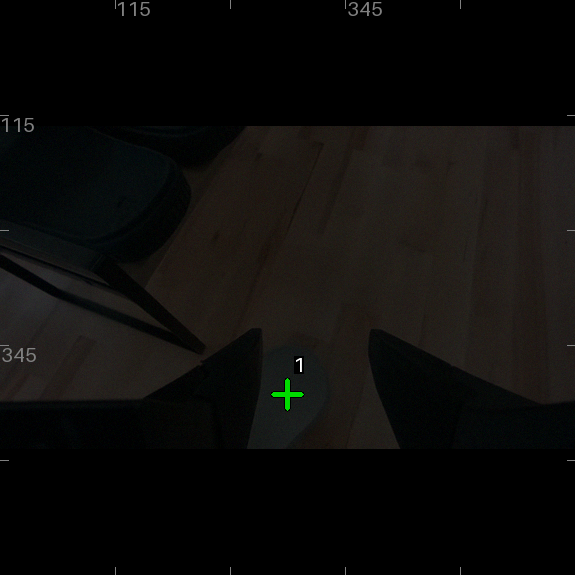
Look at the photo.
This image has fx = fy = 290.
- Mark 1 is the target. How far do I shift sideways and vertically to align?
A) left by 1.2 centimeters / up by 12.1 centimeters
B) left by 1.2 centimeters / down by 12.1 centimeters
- B)
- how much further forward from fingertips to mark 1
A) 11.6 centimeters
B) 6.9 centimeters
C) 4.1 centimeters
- A)
